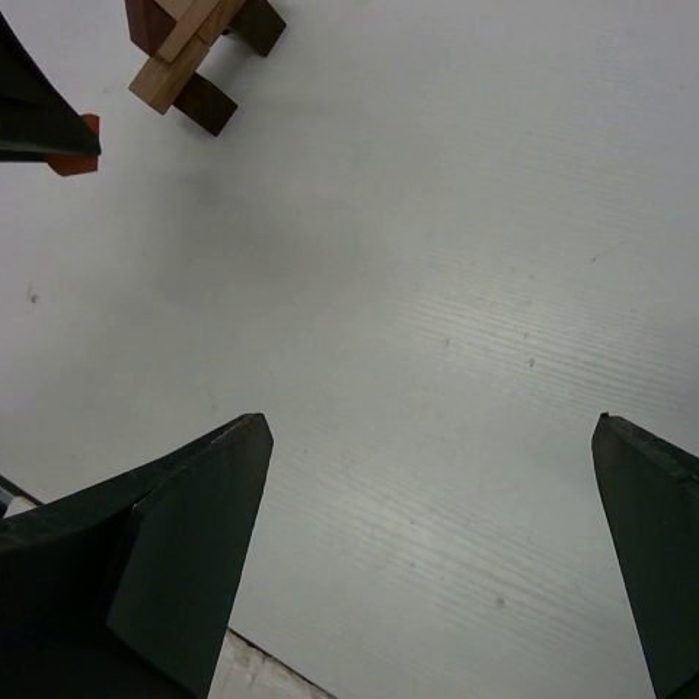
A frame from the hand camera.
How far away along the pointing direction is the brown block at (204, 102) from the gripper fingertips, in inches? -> 13 in
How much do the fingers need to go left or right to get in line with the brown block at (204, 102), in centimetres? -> 16 cm to the left
